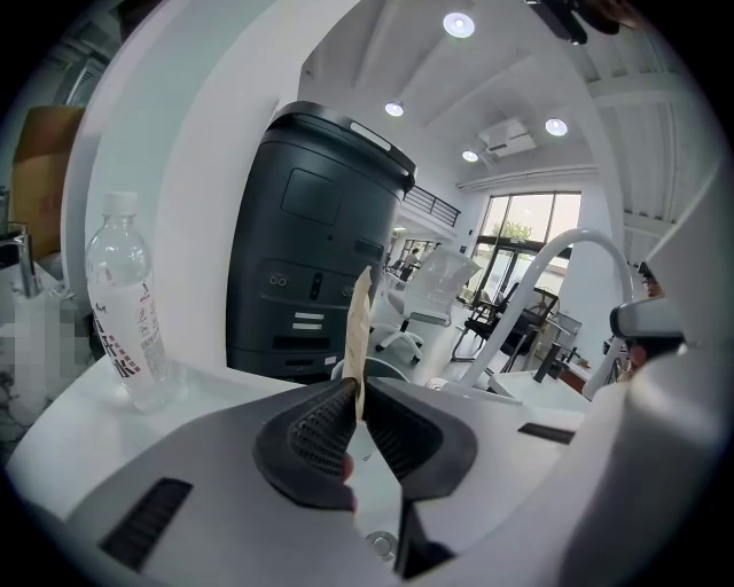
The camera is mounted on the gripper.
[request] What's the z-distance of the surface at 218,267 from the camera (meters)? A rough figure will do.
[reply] 0.30
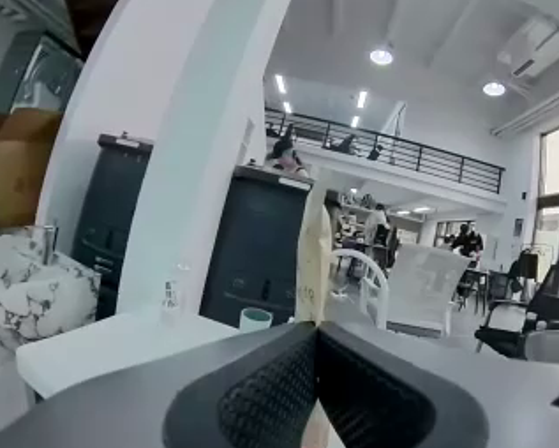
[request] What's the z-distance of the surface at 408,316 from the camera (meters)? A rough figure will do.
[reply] 1.43
